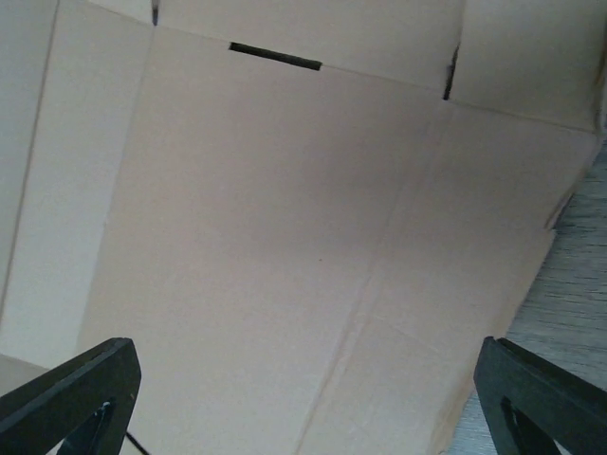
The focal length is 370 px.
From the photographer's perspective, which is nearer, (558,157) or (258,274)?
(558,157)

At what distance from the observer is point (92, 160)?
0.922 ft

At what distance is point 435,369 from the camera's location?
157 millimetres

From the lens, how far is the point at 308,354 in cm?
18.6

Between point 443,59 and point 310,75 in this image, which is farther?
point 310,75

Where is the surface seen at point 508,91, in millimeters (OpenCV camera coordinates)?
(83, -55, 148)

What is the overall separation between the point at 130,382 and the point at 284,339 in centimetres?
10.1

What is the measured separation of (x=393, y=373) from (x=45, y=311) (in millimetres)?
289

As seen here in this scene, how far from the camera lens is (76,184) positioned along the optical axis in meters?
0.29

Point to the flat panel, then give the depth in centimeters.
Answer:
(285, 209), 19.7 centimeters

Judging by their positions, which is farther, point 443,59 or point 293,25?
point 293,25

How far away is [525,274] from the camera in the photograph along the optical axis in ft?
0.47

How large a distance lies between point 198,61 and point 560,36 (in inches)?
7.49

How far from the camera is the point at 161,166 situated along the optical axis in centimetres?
24.4

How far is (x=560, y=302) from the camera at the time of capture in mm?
137

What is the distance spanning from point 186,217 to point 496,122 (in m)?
0.18

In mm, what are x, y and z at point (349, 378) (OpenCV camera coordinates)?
(23, 72, 175)

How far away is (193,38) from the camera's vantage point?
23.4 cm
